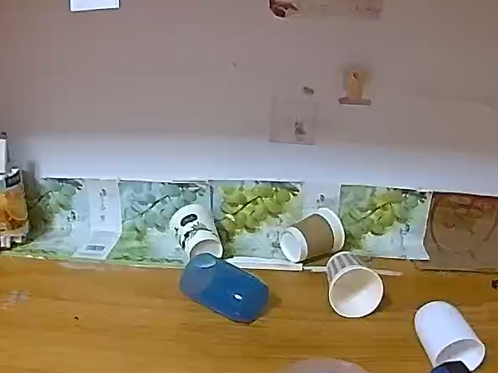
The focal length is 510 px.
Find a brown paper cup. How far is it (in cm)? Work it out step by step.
Pixel: (313, 234)
Edges: (280, 252), (341, 225)
Apparent size = √((341 - 280)² + (252 - 225)²) = 67 px
Actual size ≈ 10.2 cm
Distance = focal length × actual size / apparent size = 510 × 10.2 / 67 = 77.6 cm
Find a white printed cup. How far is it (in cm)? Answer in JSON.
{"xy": [195, 231], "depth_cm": 75.2}
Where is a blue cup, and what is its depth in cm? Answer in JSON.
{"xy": [224, 290], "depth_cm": 62.9}
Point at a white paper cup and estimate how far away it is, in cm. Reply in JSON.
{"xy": [355, 284], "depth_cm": 63.2}
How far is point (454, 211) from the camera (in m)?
0.775
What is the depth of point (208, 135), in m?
0.785
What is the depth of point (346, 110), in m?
0.739
